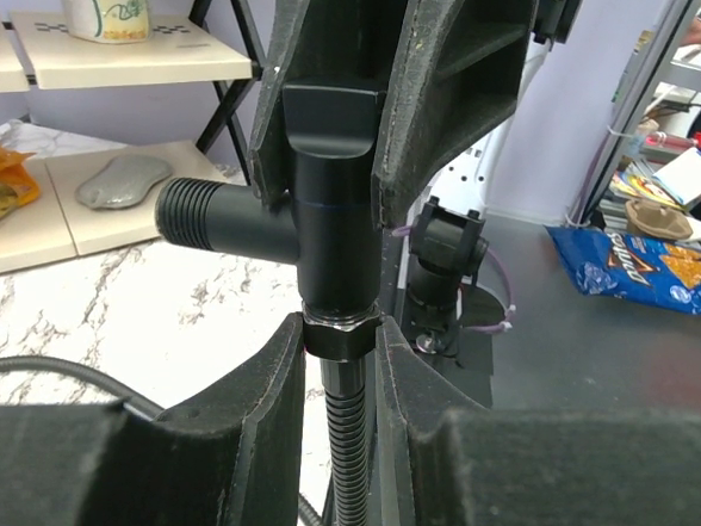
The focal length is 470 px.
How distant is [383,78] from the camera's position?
0.17 meters

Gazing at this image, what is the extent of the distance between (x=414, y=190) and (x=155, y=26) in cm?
70.4

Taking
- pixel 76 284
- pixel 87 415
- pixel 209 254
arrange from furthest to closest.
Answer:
pixel 209 254 → pixel 76 284 → pixel 87 415

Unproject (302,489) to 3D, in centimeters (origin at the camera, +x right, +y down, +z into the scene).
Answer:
(-4.2, 19.9, 40.8)

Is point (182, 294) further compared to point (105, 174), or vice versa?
point (105, 174)

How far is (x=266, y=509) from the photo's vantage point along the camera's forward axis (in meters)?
0.08

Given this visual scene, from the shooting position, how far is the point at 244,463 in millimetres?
65

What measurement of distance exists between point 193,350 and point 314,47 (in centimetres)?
45.0

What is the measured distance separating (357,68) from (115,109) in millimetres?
844

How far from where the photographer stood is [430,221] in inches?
20.47

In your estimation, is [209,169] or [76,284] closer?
[76,284]

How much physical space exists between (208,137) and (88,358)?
17.27 inches

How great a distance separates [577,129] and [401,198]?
0.77 m

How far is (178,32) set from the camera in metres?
0.66

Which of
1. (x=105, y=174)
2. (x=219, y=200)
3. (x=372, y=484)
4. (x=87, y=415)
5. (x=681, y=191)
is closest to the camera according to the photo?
(x=87, y=415)

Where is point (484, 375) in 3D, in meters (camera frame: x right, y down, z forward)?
(0.156, 0.130, 0.535)

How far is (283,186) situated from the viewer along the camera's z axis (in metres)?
0.12

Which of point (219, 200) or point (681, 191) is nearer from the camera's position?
point (219, 200)

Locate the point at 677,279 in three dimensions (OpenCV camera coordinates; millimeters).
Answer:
(490, 25, 679)

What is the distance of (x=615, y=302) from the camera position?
67.7cm

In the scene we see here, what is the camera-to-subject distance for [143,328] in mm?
526

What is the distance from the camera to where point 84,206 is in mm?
643

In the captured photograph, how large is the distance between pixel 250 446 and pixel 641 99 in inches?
31.79
